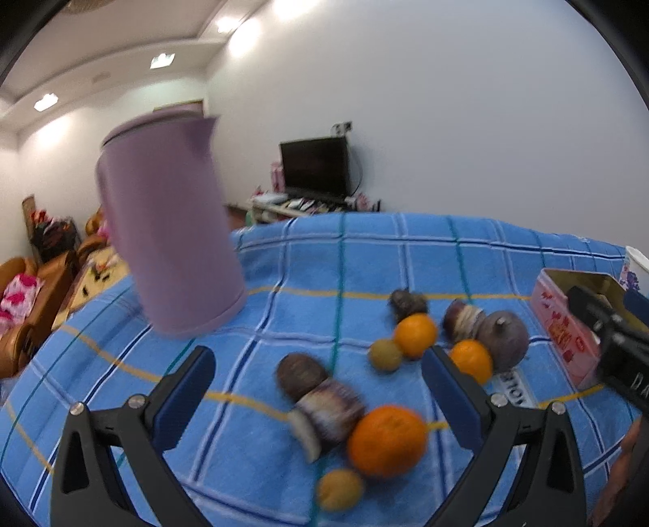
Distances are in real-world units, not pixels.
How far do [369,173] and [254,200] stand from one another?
1126 millimetres

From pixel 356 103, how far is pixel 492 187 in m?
1.073

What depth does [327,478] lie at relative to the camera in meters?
0.104

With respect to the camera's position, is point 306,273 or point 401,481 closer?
point 401,481

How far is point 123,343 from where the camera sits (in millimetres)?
218

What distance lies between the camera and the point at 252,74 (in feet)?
6.818

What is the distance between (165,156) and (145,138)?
2.7cm

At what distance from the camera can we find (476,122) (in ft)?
2.997

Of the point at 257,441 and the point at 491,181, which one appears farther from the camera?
the point at 491,181

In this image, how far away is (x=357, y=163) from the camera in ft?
5.405

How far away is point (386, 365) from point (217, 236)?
20.1 cm

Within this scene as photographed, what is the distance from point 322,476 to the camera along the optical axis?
11.7cm

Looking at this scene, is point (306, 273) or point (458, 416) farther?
point (306, 273)

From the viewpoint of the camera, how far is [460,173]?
3.685ft

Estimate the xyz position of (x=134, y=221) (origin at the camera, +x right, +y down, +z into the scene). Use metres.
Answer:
(-0.169, -0.052, 0.179)

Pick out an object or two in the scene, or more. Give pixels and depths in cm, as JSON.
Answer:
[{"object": "purple round fruit", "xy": [503, 337], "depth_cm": 15.2}, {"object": "small yellow-green fruit", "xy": [340, 489], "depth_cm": 9.7}, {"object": "tall lilac jug", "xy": [170, 227], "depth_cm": 19.5}, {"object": "blue checked cloth", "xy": [308, 268], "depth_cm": 31.6}]

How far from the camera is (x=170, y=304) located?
0.222 metres

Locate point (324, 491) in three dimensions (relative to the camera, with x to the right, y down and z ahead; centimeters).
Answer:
(0.4, 11.7, 9.8)
